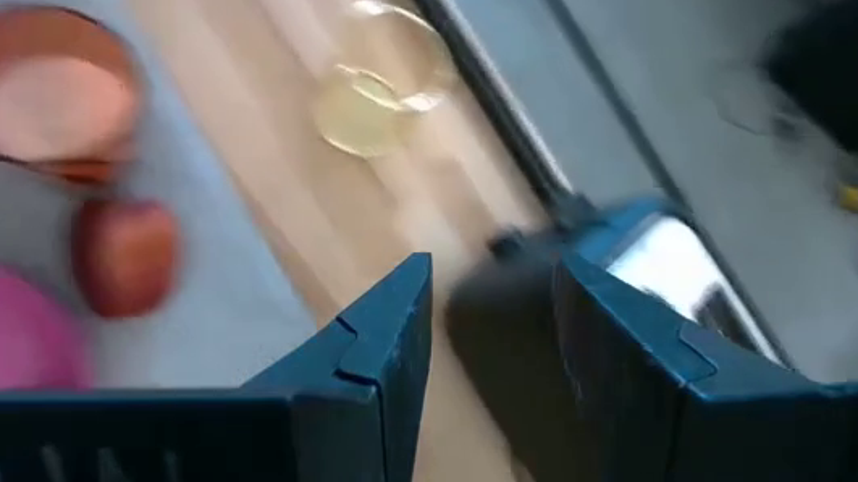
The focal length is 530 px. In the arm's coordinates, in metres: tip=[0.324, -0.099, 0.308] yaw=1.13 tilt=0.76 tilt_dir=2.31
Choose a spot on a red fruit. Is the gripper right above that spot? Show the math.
Red fruit: at (126, 245)
Spot straight below the gripper: (324, 347)
Offset right in the picture ≈ -0.126 m
Offset up in the picture ≈ 0.051 m
Picture right, in the arm's axes = (cos(yaw), sin(yaw)) = (cos(1.13), sin(1.13)) = (0.427, 0.904)
Picture up, in the arm's axes = (-sin(yaw), cos(yaw)) = (-0.904, 0.427)
Move = offset right * picture right + offset up * picture up = -0.126 * (0.427, 0.904) + 0.051 * (-0.904, 0.427) = (-0.100, -0.092) m
New position = tip + move = (0.324, -0.099) + (-0.100, -0.092) = (0.224, -0.191) m
Length of the move = sqrt((-0.100)^2 + (-0.092)^2) = 0.136 m
Lined up (within 0.02 m)? 0.136 >= 0.02, so no
